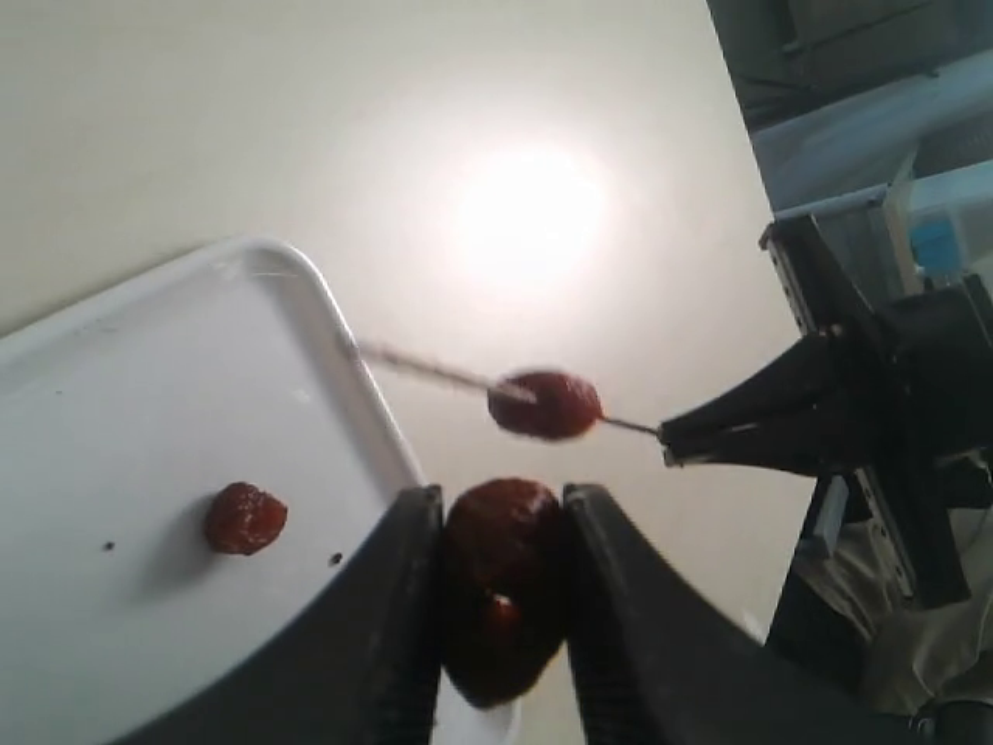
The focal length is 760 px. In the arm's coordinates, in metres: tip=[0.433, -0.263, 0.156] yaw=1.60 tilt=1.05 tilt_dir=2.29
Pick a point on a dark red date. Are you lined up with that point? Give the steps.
Dark red date: pixel (500, 584)
Where the gripper would land if lowered straight down: (22, 528)
Gap right in the image ≈ -0.016 m, after correcting for the viewing angle (in raw pixels, the point is right of the landing spot)
Gap up in the image ≈ -0.005 m
Image right, in the arm's axes = (cos(yaw), sin(yaw)) = (cos(1.60), sin(1.60)) = (-0.029, 1.000)
Image up, in the arm's axes = (-sin(yaw), cos(yaw)) = (-1.000, -0.029)
Move = gap right * image right + gap up * image up = -0.016 * (-0.029, 1.000) + (-0.005) * (-1.000, -0.029) = (0.005, -0.016) m
New position = tip + move = (0.433, -0.263) + (0.005, -0.016) = (0.438, -0.279) m
Length of the move = sqrt(0.005^2 + (-0.016)^2) = 0.017 m
Lined up (within 0.02 m)? 0.017 < 0.02, so yes
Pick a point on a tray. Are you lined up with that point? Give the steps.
Tray: pixel (155, 402)
Where the gripper would land if lowered straight down: (22, 528)
Gap right in the image ≈ 0.035 m
Gap up in the image ≈ 0.040 m
Image right, in the arm's axes = (cos(yaw), sin(yaw)) = (cos(1.60), sin(1.60)) = (-0.029, 1.000)
Image up, in the arm's axes = (-sin(yaw), cos(yaw)) = (-1.000, -0.029)
Move = gap right * image right + gap up * image up = 0.035 * (-0.029, 1.000) + 0.040 * (-1.000, -0.029) = (-0.041, 0.034) m
New position = tip + move = (0.433, -0.263) + (-0.041, 0.034) = (0.392, -0.229) m
Length of the move = sqrt((-0.041)^2 + 0.034^2) = 0.053 m
Lined up (within 0.02 m)? 0.053 >= 0.02, so no
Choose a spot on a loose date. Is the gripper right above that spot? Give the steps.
Loose date: pixel (247, 519)
Where the gripper would land if lowered straight down: (22, 528)
Gap right in the image ≈ 0.060 m
Gap up in the image ≈ 0.002 m
Image right, in the arm's axes = (cos(yaw), sin(yaw)) = (cos(1.60), sin(1.60)) = (-0.029, 1.000)
Image up, in the arm's axes = (-sin(yaw), cos(yaw)) = (-1.000, -0.029)
Move = gap right * image right + gap up * image up = 0.060 * (-0.029, 1.000) + 0.002 * (-1.000, -0.029) = (-0.004, 0.060) m
New position = tip + move = (0.433, -0.263) + (-0.004, 0.060) = (0.429, -0.203) m
Length of the move = sqrt((-0.004)^2 + 0.060^2) = 0.060 m
Lined up (within 0.02 m)? 0.060 >= 0.02, so no
